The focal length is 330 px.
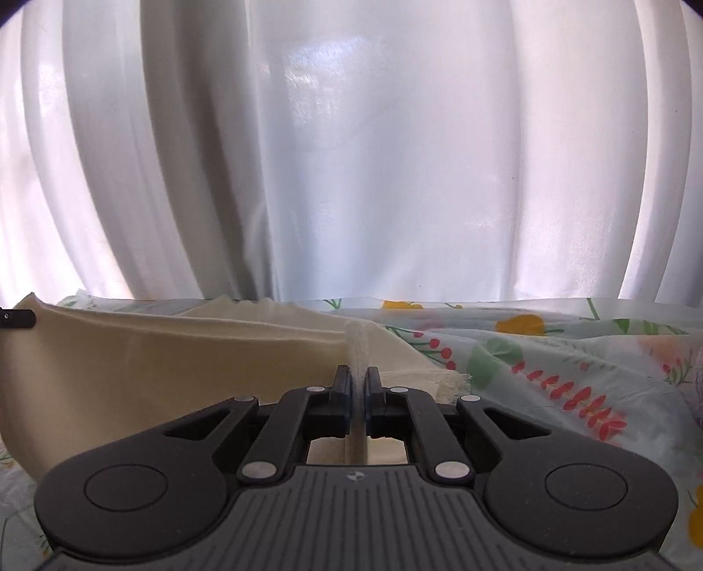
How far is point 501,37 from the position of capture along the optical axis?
0.241m

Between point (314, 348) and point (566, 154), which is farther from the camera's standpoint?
point (566, 154)

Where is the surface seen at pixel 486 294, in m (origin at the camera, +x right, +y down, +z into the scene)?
(0.181, -0.003, 0.435)

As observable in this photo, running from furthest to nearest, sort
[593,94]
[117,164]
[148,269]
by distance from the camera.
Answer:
[148,269] → [117,164] → [593,94]

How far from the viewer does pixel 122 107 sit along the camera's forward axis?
0.342 metres

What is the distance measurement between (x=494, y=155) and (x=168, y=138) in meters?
0.418

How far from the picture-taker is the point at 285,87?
32.1 cm

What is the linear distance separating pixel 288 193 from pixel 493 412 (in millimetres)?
382

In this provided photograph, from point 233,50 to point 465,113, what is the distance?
0.947ft

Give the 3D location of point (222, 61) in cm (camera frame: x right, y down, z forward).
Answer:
(-16.9, -29.5, 30.7)

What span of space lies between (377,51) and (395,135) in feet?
0.338

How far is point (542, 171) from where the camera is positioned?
1.040ft

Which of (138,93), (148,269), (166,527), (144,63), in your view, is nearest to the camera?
(166,527)

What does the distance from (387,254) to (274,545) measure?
41.3cm

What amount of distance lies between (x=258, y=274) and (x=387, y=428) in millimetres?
428

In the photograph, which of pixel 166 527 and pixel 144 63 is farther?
pixel 144 63

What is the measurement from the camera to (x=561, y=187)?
0.318m

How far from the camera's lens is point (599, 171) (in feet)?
0.943

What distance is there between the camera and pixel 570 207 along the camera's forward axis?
0.327 metres

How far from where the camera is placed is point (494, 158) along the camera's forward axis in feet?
1.075

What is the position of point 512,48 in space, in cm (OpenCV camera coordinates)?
(16.7, -26.5, 24.5)

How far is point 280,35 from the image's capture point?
282 millimetres

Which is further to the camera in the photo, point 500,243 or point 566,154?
point 500,243
